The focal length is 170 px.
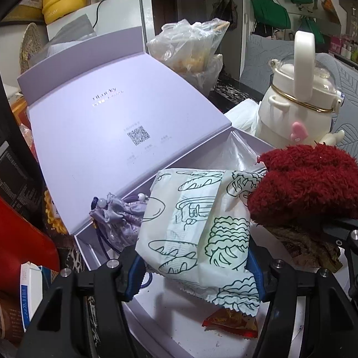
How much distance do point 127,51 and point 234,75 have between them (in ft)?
6.625

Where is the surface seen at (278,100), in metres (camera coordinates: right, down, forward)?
(0.101, -0.085, 0.141)

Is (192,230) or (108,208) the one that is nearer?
(192,230)

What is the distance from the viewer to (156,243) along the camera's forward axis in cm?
8.2

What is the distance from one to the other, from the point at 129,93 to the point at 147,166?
0.360ft

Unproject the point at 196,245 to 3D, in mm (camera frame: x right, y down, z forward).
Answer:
(8, 31, 75)

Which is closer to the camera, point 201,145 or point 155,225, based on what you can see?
point 155,225

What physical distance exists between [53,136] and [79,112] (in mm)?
43

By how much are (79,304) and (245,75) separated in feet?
3.082

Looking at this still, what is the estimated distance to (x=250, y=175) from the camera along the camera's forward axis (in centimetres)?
9.7

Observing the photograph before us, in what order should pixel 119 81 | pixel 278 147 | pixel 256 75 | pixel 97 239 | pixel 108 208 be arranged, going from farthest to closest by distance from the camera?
1. pixel 256 75
2. pixel 119 81
3. pixel 278 147
4. pixel 97 239
5. pixel 108 208

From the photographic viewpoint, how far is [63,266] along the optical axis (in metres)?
0.159

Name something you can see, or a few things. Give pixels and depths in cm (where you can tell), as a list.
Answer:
- purple drawstring pouch (120, 218): 12.0 cm
- red container (7, 234)
- white packet (195, 220): 8.1 cm
- red snack packet (230, 322): 9.1 cm

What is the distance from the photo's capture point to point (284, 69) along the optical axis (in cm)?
12.5

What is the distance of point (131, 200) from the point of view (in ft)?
0.493

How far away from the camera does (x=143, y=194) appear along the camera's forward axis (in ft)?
0.514

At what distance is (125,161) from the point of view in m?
0.158

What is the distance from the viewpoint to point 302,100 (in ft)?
0.384
